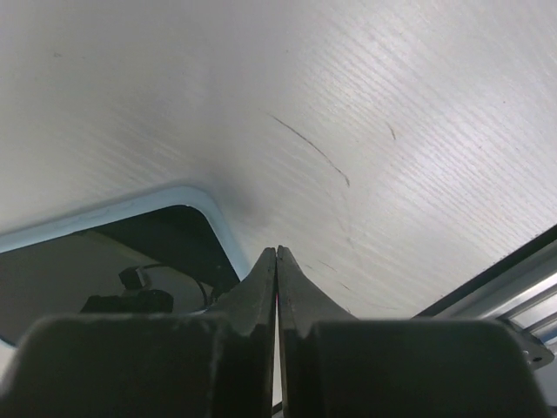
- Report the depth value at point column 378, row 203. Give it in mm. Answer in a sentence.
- Relative to the camera, point column 378, row 203 sits at a depth of 161mm.
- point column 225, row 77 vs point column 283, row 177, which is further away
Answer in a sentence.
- Given point column 225, row 77 and point column 283, row 177, the farther one from the lens is point column 283, row 177.
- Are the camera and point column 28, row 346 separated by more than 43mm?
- no
